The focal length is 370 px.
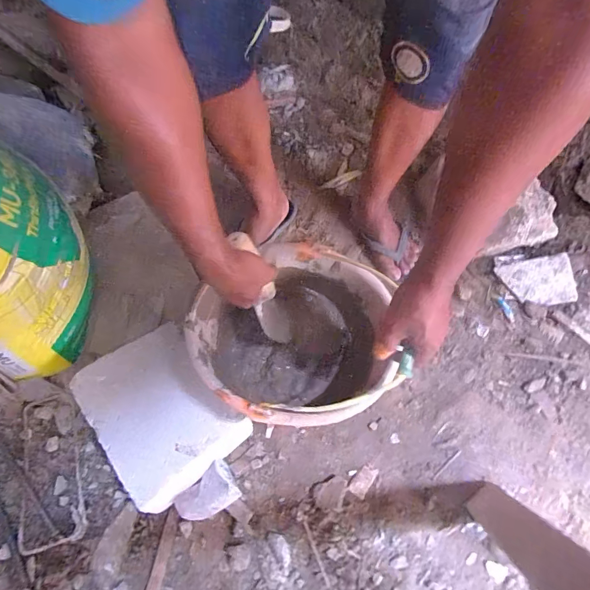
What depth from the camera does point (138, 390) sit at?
62.3cm

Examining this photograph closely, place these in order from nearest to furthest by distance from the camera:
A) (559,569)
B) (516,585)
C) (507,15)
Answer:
(507,15)
(559,569)
(516,585)

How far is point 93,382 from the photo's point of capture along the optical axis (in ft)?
2.072

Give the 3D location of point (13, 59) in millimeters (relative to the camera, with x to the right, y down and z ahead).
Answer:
(-1019, -854, 1344)

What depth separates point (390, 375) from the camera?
51.6cm

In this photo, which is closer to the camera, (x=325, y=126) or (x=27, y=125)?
(x=27, y=125)

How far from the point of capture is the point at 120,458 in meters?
0.571

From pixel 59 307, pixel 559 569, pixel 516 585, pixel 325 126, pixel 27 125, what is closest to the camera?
pixel 559 569

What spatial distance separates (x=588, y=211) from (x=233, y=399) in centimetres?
89.2

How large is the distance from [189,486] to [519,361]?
0.668 metres

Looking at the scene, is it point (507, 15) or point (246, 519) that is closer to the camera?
point (507, 15)

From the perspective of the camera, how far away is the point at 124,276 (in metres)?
0.826

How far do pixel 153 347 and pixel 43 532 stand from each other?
0.329 metres

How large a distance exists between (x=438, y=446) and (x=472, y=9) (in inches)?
25.81

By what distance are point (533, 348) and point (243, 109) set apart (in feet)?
2.354

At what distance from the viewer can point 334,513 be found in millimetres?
621

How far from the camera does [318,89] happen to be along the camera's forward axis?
1170 millimetres

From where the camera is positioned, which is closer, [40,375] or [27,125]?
[40,375]

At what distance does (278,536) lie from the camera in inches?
23.91

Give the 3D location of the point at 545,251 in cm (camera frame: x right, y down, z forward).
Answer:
(57.3, -10.0, 84.8)

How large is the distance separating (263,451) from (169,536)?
0.200 m

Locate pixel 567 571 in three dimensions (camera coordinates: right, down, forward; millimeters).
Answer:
(240, 243, 326)

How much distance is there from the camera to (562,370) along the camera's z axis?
2.391ft
